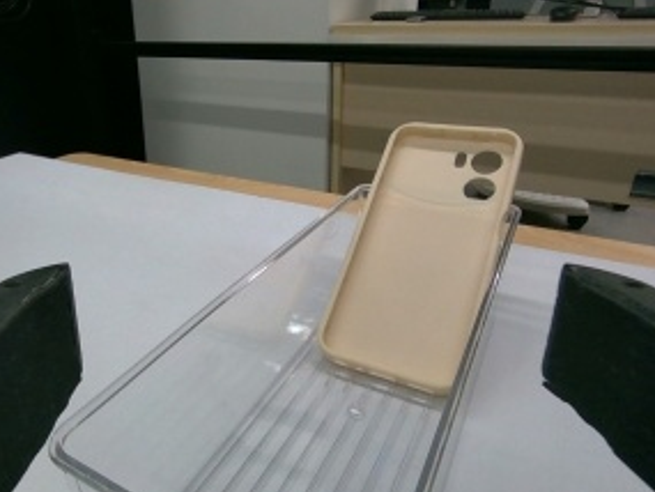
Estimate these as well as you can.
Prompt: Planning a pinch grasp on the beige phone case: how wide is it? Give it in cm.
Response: About 8.1cm.

